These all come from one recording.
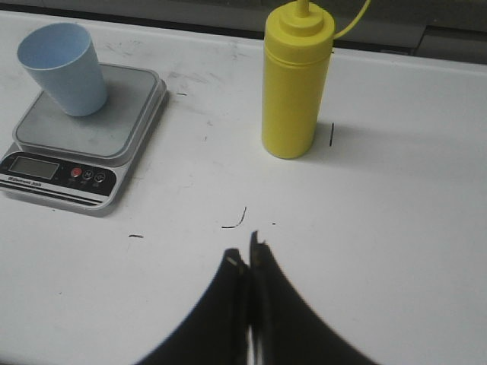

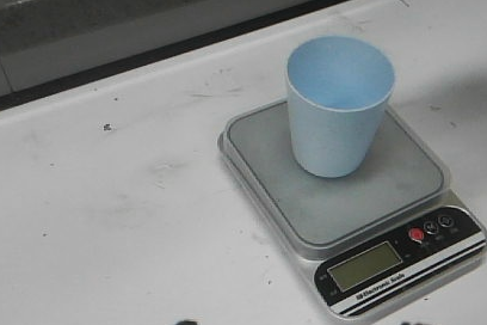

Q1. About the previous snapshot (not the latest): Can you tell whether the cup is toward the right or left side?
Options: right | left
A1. left

